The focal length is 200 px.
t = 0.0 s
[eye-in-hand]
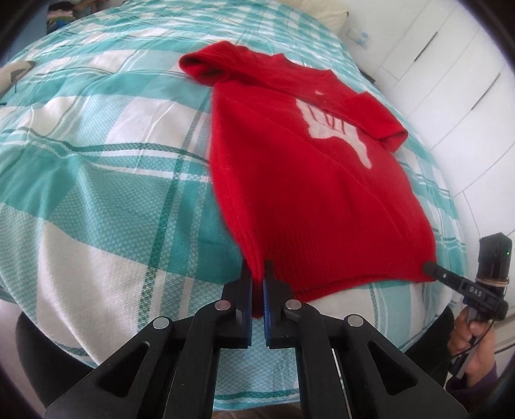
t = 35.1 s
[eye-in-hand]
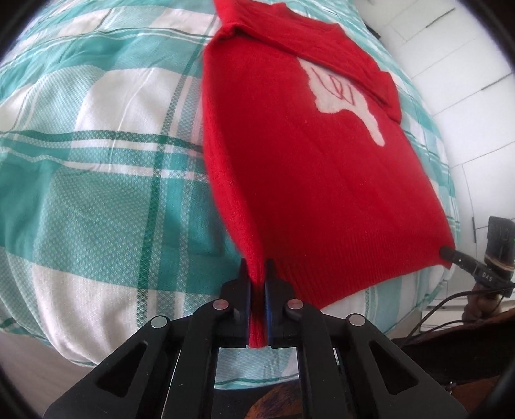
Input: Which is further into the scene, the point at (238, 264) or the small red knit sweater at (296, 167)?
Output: The small red knit sweater at (296, 167).
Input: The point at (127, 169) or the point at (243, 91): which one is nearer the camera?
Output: The point at (127, 169).
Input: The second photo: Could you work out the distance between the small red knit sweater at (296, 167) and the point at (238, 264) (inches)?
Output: 4 in.
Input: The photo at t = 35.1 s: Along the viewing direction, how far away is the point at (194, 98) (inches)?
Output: 6 in.
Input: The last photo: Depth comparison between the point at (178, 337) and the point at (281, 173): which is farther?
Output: The point at (281, 173).
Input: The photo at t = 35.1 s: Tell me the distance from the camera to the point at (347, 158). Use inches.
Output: 7 in.
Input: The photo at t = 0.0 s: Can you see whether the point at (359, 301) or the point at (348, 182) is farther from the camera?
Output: The point at (348, 182).
